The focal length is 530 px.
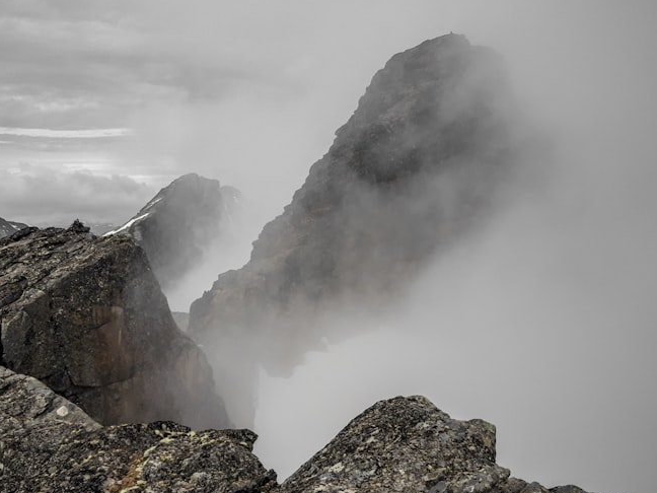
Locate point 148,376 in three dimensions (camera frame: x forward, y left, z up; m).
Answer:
(34.61, 12.35, -8.95)

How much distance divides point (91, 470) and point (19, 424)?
4.73 m

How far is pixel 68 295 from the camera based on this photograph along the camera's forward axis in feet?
93.5

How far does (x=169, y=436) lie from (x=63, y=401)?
17.7ft

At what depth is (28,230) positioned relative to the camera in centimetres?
3478

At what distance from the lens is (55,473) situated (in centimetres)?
1627

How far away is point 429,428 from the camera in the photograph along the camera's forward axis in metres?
17.3

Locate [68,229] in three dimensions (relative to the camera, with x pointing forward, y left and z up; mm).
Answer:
(35197, 18106, 1148)

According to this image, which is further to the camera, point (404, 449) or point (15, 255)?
point (15, 255)

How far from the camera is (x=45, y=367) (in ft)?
87.1

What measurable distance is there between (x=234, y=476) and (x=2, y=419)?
1015 cm

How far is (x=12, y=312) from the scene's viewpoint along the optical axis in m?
25.9

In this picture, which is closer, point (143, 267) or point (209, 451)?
point (209, 451)

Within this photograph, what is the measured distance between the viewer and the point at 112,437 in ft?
58.4

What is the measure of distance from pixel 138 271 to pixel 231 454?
19486 millimetres

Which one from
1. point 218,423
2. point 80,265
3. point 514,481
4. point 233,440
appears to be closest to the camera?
point 514,481

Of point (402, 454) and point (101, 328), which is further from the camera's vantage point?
point (101, 328)

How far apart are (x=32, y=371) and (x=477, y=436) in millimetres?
21937

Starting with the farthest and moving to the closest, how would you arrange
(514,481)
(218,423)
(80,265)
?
1. (218,423)
2. (80,265)
3. (514,481)

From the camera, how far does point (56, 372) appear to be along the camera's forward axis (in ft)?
89.3

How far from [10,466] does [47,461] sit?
1.38 metres

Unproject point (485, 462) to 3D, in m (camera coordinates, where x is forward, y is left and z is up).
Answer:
(16.21, -4.62, -6.50)

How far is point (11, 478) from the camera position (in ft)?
53.8
